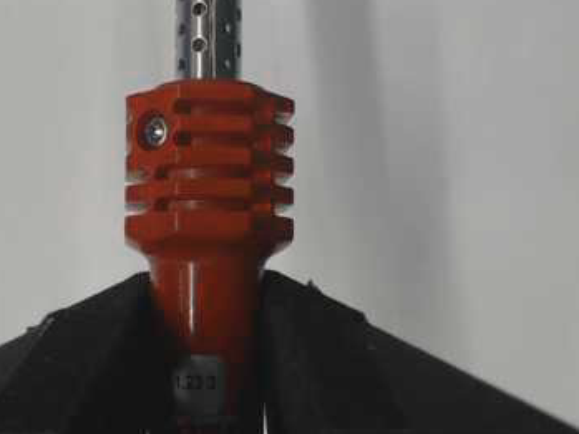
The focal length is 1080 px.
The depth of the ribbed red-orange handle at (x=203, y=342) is 0.14 meters.
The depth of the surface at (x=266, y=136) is 0.15 meters.
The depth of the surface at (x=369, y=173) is 0.21 meters.
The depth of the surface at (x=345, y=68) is 0.21 meters.
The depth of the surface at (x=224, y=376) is 0.14 meters.
